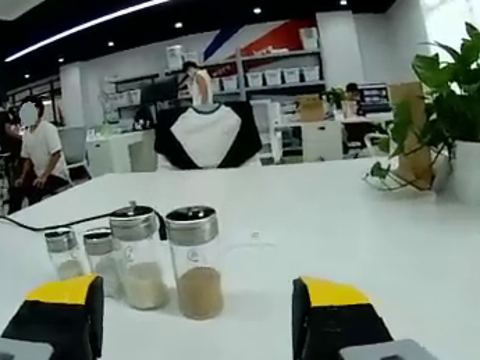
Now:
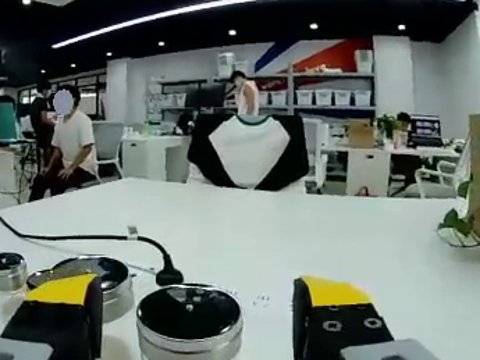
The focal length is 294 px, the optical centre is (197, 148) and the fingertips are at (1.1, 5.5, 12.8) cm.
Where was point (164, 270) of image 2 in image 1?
[162, 229]
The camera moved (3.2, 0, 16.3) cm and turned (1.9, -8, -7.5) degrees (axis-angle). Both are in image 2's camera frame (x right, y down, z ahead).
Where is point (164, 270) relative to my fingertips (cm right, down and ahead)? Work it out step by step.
In image 1: (162, 229)
Lens distortion: too large to triangulate
Depth by eye ~ 35.8 cm
Right of the camera ~ -4.2 cm
Down from the camera ~ 15.9 cm
From the fingertips = (right, down, depth) - fingertips = (-4.2, 15.9, 35.8) - (1.1, 5.5, 12.8) = (-5.3, 10.4, 23.0) cm
Between the fingers? no
